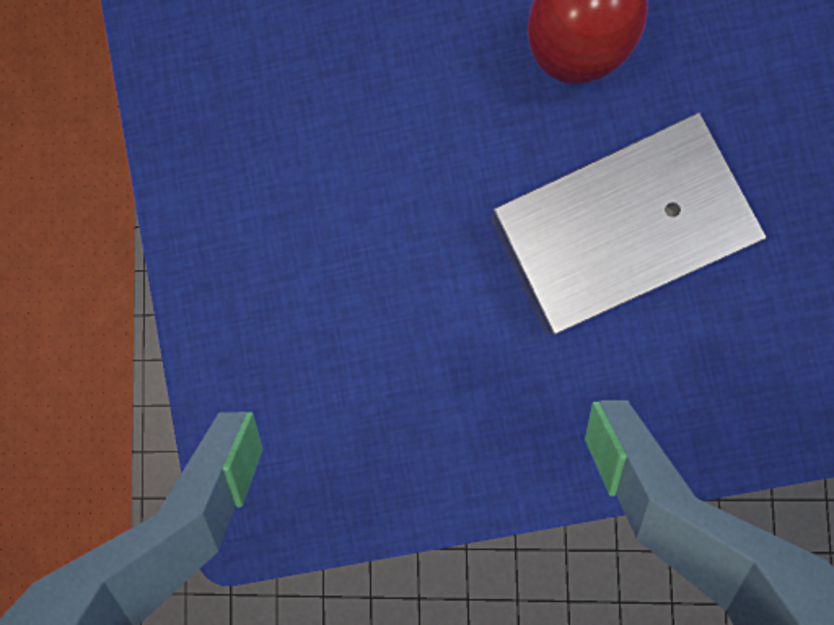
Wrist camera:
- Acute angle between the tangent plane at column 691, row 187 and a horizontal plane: 0 degrees
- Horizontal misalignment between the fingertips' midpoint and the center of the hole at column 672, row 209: 11 centimeters
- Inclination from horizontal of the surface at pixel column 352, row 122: 0 degrees
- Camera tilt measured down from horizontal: 84 degrees
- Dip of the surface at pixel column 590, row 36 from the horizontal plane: 48 degrees
